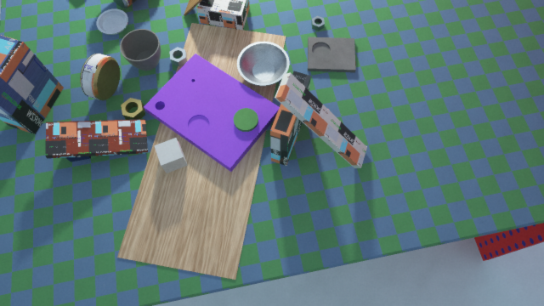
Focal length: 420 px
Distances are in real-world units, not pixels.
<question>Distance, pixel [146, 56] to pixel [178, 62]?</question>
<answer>About 7.6 cm</answer>
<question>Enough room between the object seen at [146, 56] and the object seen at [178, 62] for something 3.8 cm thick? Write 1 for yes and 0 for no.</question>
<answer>0</answer>
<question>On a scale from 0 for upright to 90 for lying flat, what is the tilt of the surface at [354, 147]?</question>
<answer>About 43 degrees</answer>
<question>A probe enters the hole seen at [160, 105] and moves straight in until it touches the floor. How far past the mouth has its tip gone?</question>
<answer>About 1.4 cm</answer>
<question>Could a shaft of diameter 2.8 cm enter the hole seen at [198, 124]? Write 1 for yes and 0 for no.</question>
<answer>1</answer>
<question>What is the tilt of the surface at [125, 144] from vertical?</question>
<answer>About 73 degrees</answer>
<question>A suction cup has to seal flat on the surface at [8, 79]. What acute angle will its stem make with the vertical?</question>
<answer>About 90 degrees</answer>
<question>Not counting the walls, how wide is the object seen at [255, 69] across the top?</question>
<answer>About 9.4 cm</answer>
